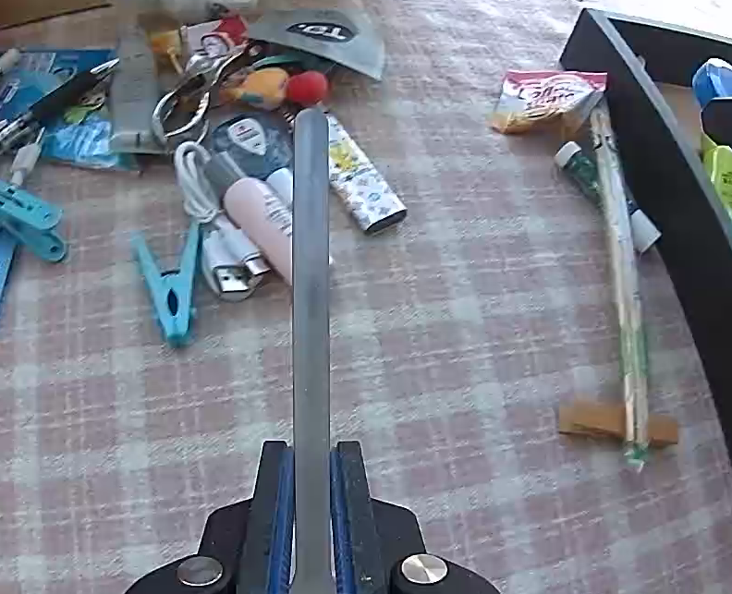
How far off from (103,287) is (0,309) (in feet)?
0.163

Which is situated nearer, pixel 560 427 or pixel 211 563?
pixel 211 563

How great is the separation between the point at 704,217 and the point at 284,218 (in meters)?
0.201

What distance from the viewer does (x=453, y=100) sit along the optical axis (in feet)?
0.995

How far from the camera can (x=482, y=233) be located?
26.5 cm

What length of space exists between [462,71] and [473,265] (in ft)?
0.439

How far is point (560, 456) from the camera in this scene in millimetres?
221

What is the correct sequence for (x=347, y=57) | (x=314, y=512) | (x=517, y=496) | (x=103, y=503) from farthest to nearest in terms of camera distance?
(x=347, y=57), (x=517, y=496), (x=103, y=503), (x=314, y=512)

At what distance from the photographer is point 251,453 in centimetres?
20.4

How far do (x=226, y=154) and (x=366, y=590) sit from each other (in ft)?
0.664

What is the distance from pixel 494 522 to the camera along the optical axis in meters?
0.205

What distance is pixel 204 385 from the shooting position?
212 mm

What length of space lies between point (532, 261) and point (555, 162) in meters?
0.067

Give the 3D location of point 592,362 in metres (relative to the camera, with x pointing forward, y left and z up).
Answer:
(0.243, -0.104, -0.029)

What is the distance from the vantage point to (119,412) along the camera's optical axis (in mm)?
201

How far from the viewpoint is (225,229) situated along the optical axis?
0.750ft

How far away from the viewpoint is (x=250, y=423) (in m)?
0.209

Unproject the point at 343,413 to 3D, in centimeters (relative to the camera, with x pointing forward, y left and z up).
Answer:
(21.6, 0.8, -4.5)

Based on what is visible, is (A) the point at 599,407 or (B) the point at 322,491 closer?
(B) the point at 322,491

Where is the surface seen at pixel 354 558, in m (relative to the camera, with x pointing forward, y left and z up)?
(0.080, 0.001, -0.039)

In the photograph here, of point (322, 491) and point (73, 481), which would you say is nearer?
point (322, 491)

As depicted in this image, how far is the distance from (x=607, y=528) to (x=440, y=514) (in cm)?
7.6

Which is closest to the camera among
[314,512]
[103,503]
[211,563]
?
[211,563]
